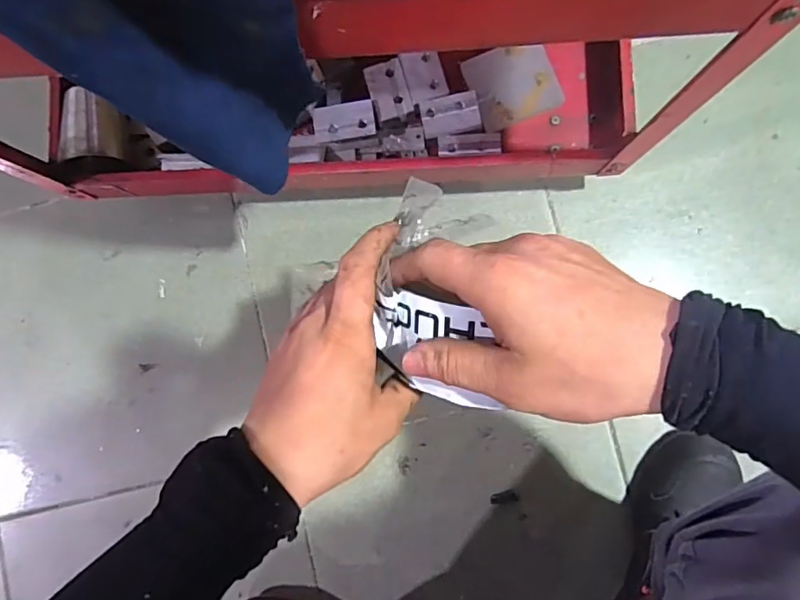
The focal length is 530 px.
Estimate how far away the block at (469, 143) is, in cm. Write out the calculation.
Endpoints: (437, 146), (502, 143)
Physical size ≈ 7.4 cm
Apparent size = √((502 − 437)² + (146 − 143)²) = 65 px
Depth = focal length × physical size ÷ apparent size = 530 × 7.4 ÷ 65 = 60.3 cm
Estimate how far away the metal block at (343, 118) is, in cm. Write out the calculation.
Endpoints: (312, 125), (374, 116)
Physical size ≈ 7.3 cm
Apparent size = √((374 − 312)² + (125 − 116)²) = 63 px
Depth = focal length × physical size ÷ apparent size = 530 × 7.3 ÷ 63 = 61.4 cm
